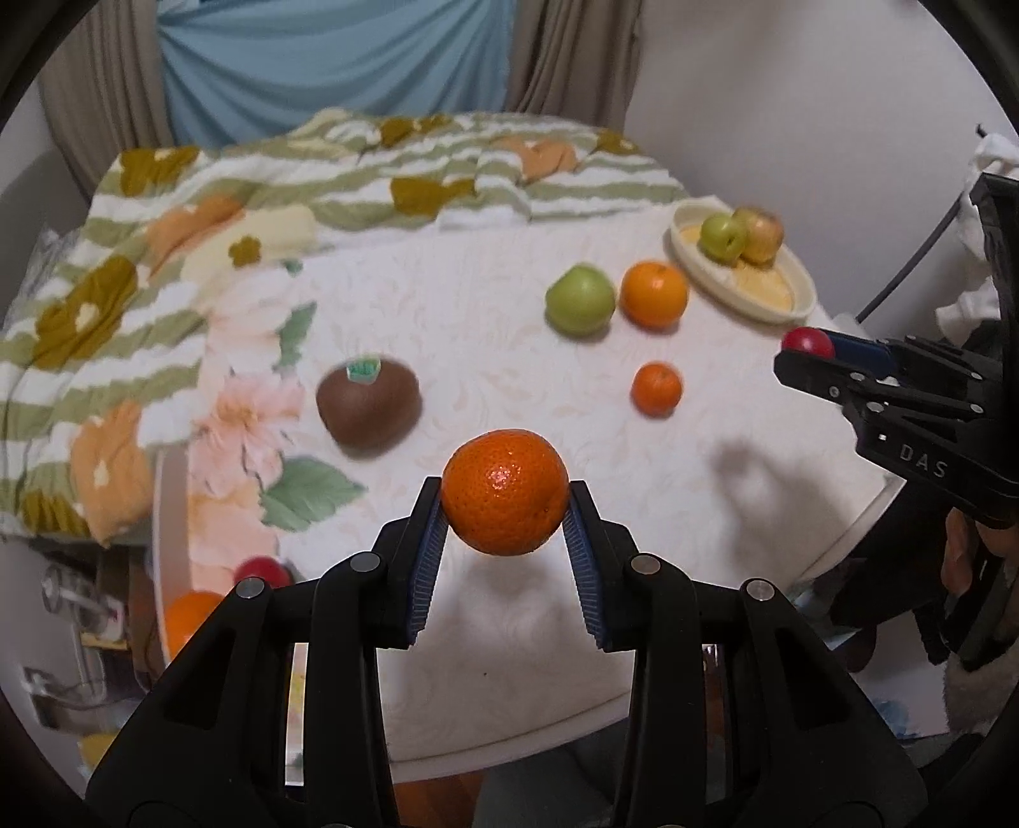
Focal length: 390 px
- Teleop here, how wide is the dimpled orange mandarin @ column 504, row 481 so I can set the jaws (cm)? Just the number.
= 3.5
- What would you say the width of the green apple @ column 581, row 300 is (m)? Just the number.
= 0.054
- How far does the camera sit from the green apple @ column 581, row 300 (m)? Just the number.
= 0.270
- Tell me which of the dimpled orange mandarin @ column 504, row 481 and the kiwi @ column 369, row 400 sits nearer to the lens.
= dimpled orange mandarin
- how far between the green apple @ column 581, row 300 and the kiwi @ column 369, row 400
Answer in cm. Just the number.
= 15.9
